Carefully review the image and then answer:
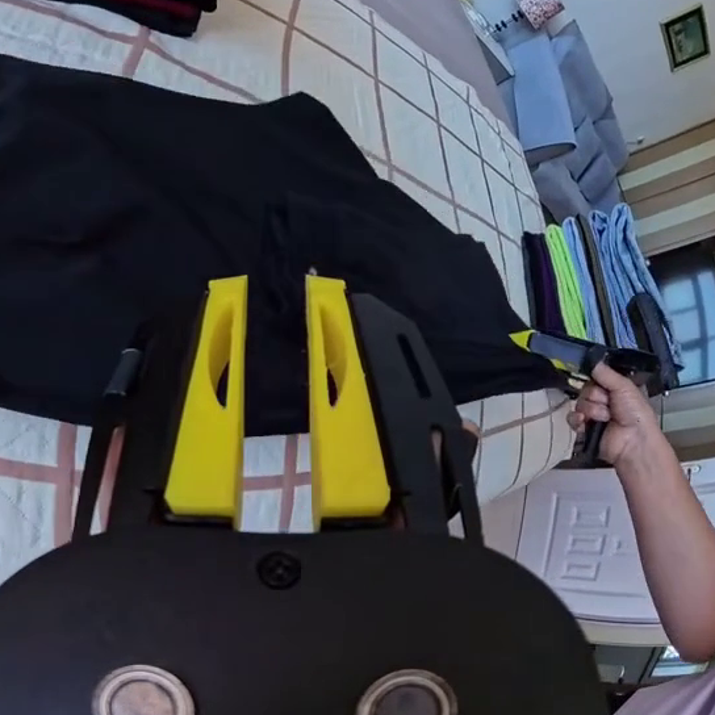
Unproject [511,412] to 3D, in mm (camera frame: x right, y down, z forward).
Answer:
(284, 105, 662)

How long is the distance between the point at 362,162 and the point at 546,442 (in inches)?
28.54

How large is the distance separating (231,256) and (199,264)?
2.9cm

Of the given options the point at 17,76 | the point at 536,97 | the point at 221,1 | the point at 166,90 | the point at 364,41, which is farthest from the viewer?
the point at 536,97

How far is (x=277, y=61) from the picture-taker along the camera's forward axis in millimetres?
348

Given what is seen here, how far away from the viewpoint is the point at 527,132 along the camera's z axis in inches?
67.03

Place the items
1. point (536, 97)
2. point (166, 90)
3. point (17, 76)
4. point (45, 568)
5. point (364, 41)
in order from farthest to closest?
1. point (536, 97)
2. point (364, 41)
3. point (166, 90)
4. point (17, 76)
5. point (45, 568)

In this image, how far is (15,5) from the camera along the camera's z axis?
0.119m

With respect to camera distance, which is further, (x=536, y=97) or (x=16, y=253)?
(x=536, y=97)

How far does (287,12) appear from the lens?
37.4 cm

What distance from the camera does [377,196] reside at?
403 mm

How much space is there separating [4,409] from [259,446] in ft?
0.628

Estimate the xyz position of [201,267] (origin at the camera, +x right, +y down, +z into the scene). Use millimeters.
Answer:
(-117, -67, 254)

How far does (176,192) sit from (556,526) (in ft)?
8.950

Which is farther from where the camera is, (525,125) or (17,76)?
(525,125)

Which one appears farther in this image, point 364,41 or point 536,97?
point 536,97

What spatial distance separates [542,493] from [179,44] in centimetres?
276.9

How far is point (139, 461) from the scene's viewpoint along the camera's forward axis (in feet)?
0.211

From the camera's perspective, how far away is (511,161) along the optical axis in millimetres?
950

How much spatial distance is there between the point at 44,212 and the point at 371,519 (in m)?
0.260

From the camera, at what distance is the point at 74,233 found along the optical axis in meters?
0.181

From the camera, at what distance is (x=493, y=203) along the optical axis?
75.0 cm

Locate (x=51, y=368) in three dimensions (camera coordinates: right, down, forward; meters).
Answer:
(-0.183, 0.015, 0.174)
